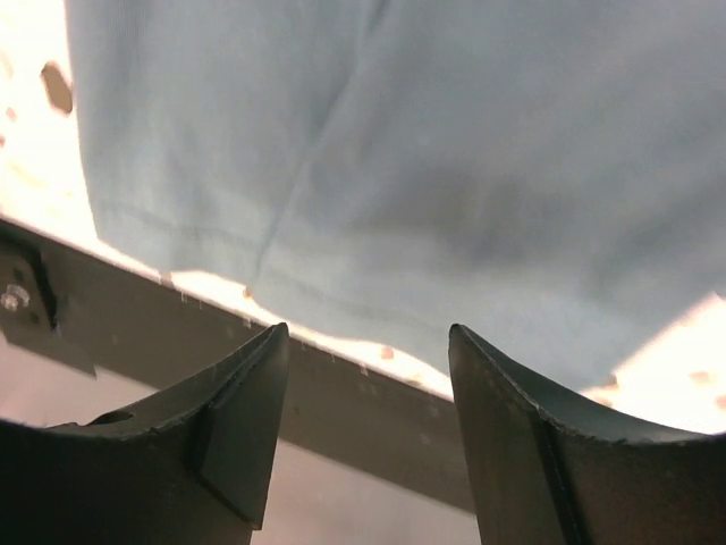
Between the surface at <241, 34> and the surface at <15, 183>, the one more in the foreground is the surface at <241, 34>.
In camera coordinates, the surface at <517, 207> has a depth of 159 millimeters.
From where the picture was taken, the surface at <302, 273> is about 207 millimeters away.
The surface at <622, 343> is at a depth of 189 millimeters.
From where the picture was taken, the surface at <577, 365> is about 204 millimeters away.
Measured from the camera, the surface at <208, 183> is 185 millimeters away.
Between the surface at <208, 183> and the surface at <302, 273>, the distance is 56 millimeters.
